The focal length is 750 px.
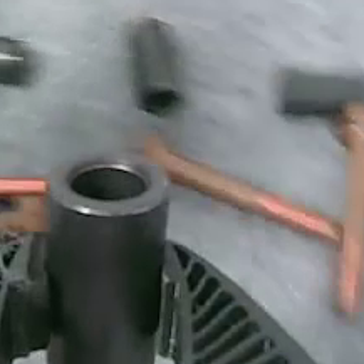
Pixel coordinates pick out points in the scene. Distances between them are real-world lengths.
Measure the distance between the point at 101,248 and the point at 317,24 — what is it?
0.226m

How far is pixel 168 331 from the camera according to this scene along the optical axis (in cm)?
12.7

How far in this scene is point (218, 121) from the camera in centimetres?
29.5

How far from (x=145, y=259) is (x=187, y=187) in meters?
0.154

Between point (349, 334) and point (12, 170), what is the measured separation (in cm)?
13.4

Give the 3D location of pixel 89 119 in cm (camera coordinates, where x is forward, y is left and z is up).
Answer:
(29.4, 3.6, 2.4)

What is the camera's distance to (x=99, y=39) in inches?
12.28

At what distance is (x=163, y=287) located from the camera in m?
0.127

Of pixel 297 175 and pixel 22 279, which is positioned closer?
pixel 22 279

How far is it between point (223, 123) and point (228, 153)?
0.044ft

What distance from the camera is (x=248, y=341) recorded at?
10.5cm

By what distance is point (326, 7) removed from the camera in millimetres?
322

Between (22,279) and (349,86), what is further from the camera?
(349,86)

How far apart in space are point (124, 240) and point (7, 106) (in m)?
0.193

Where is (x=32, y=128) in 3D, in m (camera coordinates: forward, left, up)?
(0.291, 0.058, 0.021)

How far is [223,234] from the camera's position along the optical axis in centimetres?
27.3

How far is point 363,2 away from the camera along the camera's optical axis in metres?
0.324

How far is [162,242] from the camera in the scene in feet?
0.408

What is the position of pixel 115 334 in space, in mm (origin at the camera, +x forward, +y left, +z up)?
(126, 11, -25)

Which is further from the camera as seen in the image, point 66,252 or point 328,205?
point 328,205

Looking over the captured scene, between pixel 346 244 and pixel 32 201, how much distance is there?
0.110 m
